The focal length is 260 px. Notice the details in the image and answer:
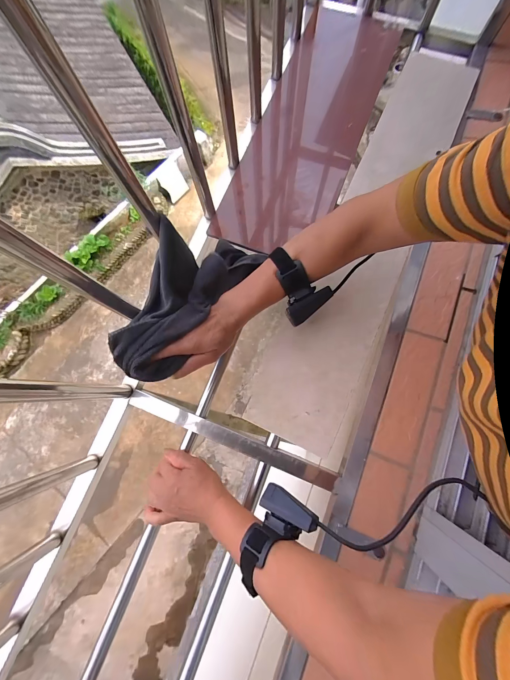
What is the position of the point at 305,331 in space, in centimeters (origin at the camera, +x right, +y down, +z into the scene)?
(8.1, -1.3, 42.1)

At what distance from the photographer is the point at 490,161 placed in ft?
0.65

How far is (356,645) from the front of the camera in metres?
0.20

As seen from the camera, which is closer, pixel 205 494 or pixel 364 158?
pixel 205 494

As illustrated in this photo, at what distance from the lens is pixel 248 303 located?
354 mm

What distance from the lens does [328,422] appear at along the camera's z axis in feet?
1.29

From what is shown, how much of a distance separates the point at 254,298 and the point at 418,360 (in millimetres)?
279

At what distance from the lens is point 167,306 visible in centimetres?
33.5

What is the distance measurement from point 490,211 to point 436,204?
1.61 inches

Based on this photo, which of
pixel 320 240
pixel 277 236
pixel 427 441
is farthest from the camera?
pixel 277 236

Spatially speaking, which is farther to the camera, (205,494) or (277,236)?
(277,236)

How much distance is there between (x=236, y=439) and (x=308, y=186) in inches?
40.79

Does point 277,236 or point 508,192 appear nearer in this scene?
point 508,192

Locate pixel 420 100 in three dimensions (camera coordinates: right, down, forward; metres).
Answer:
(0.343, -0.497, 0.542)

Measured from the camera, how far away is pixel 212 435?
407 mm

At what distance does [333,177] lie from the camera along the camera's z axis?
977mm

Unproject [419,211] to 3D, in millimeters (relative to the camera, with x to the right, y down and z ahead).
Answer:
(158, -124, 251)

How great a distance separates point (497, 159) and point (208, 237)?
0.39 metres

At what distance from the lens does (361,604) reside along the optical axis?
0.730 feet

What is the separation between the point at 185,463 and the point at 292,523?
169 mm

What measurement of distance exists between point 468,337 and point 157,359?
1.521 ft

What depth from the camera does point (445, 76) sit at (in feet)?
1.81

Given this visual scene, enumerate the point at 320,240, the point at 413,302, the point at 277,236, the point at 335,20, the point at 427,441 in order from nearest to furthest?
the point at 320,240, the point at 427,441, the point at 413,302, the point at 335,20, the point at 277,236
